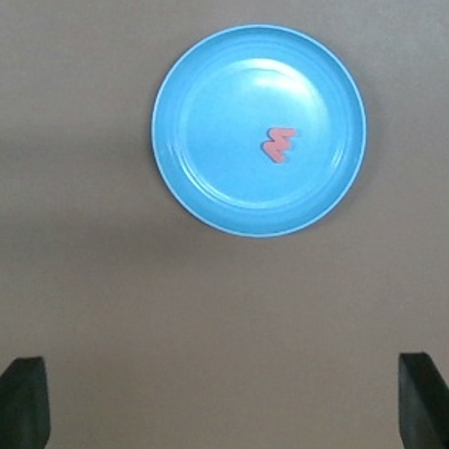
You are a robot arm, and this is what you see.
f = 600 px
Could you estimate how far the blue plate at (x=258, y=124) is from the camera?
Estimated at 56.5cm.

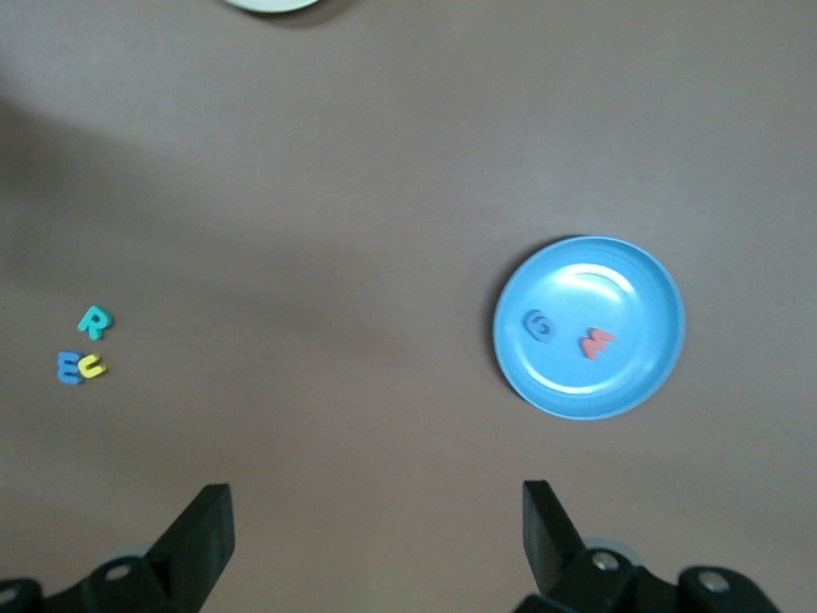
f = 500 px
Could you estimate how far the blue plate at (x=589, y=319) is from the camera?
Estimated at 53.1cm.

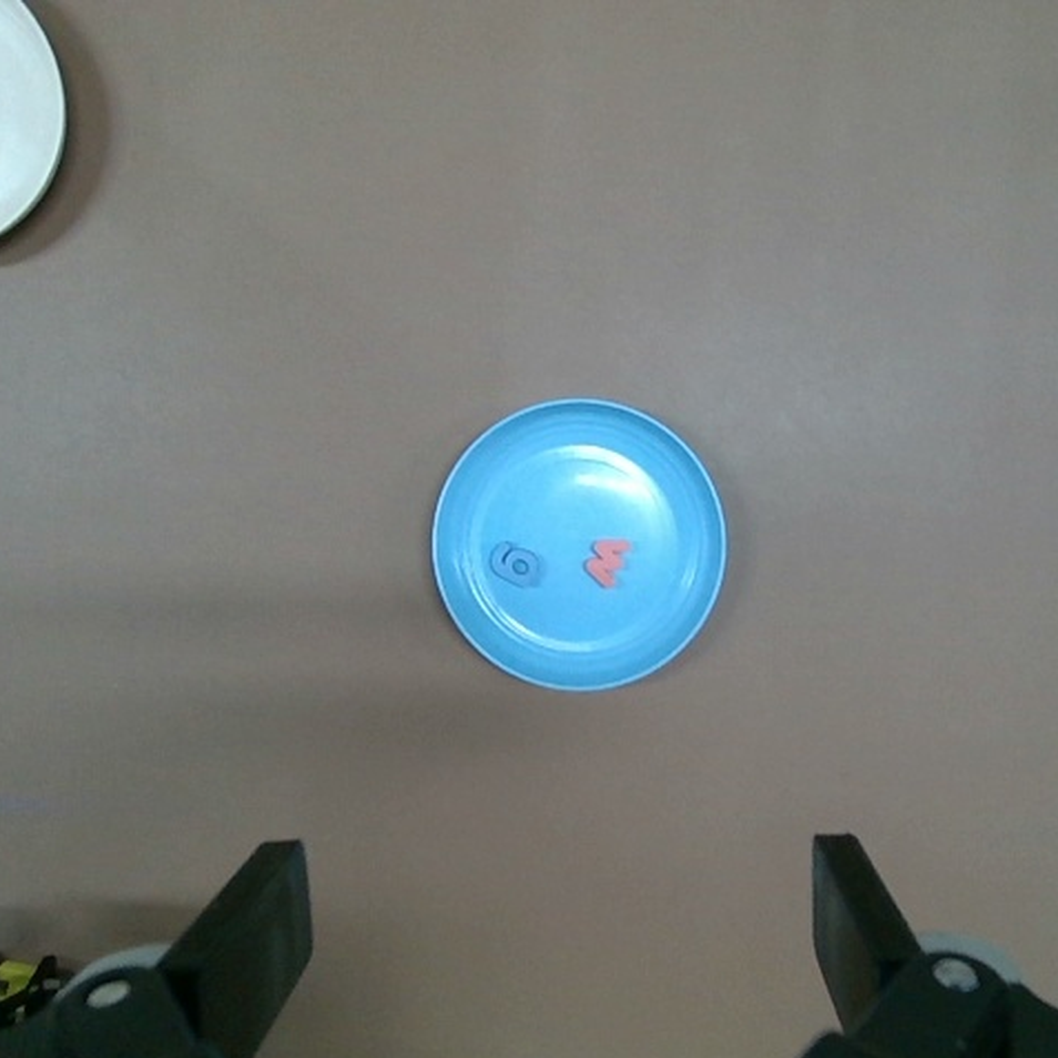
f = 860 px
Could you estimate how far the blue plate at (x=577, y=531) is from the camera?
Estimated at 59.3cm.

